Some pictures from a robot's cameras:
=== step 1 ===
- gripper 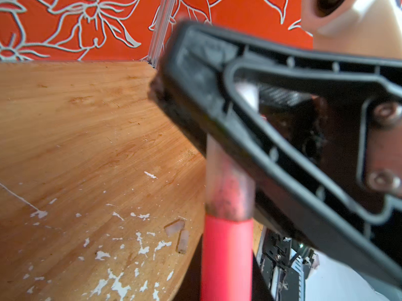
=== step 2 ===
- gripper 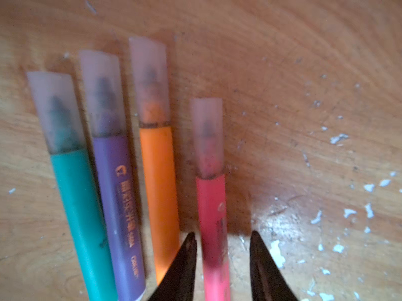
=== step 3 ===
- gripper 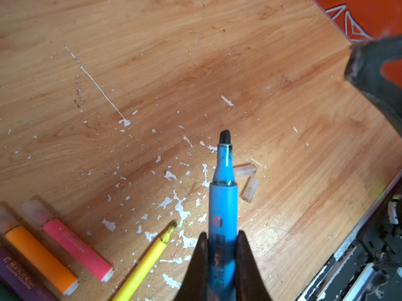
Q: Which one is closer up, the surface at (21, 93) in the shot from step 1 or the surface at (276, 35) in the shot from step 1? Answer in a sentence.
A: Looking at the surface at (21, 93) in the shot from step 1 and the surface at (276, 35) in the shot from step 1, what sits nearer the lens is the surface at (21, 93) in the shot from step 1.
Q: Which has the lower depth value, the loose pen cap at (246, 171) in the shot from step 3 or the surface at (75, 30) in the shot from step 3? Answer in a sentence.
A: Comparing the loose pen cap at (246, 171) in the shot from step 3 and the surface at (75, 30) in the shot from step 3, the smaller distance from the camera belongs to the loose pen cap at (246, 171) in the shot from step 3.
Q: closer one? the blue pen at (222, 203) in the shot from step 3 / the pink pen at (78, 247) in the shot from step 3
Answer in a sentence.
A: The blue pen at (222, 203) in the shot from step 3 and the pink pen at (78, 247) in the shot from step 3 differ in depth, and the closer of them is the blue pen.
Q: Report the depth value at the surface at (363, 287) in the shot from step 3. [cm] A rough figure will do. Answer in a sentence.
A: The camera is separated from the surface at (363, 287) in the shot from step 3 by 24 cm.
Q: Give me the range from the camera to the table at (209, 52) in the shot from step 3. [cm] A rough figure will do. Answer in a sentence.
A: The range from the camera to the table at (209, 52) in the shot from step 3 is 33 cm.
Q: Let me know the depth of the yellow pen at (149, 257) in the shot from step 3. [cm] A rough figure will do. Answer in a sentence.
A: From the lens, the yellow pen at (149, 257) in the shot from step 3 is about 23 cm away.
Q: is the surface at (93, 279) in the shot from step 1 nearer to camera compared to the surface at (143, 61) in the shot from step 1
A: Yes
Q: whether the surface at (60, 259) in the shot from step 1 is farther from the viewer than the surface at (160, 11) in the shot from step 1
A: No
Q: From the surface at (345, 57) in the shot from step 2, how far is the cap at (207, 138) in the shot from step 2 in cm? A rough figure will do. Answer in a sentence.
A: The surface at (345, 57) in the shot from step 2 and the cap at (207, 138) in the shot from step 2 sit about 8 cm from each other.
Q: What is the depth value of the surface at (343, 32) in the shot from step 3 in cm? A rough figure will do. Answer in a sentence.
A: Measured from the camera, the surface at (343, 32) in the shot from step 3 is 45 cm away.
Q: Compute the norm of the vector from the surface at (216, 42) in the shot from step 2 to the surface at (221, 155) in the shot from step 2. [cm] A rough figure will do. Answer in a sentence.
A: Measured in 3D, the distance from the surface at (216, 42) in the shot from step 2 to the surface at (221, 155) in the shot from step 2 is 5 cm.
